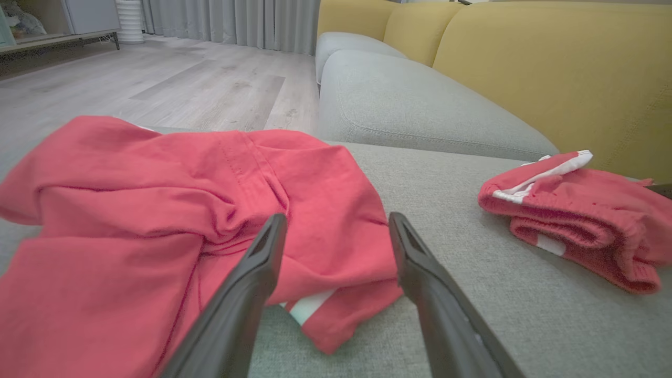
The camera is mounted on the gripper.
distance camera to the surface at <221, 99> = 145.4 cm
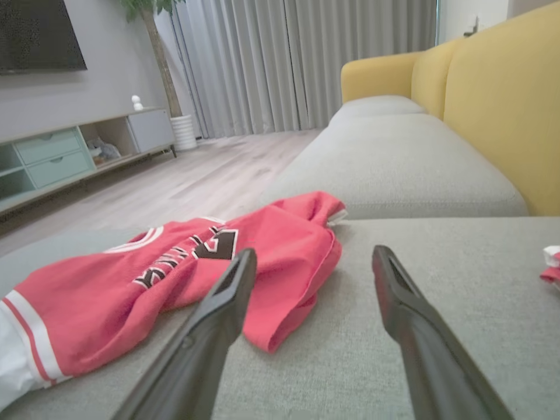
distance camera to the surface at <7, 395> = 20.2 cm
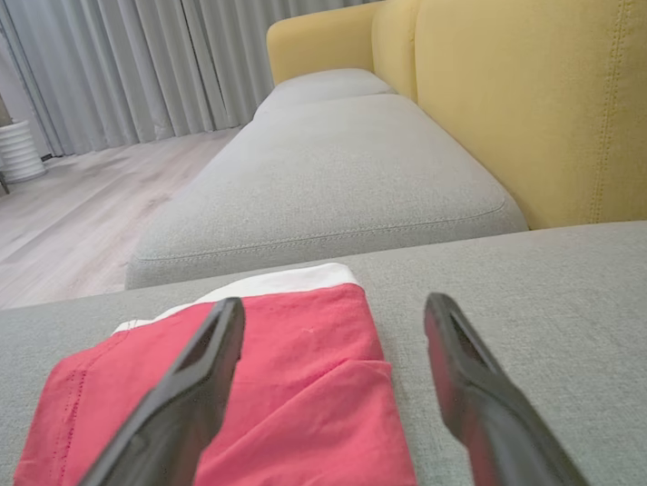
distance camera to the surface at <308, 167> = 73.8 cm
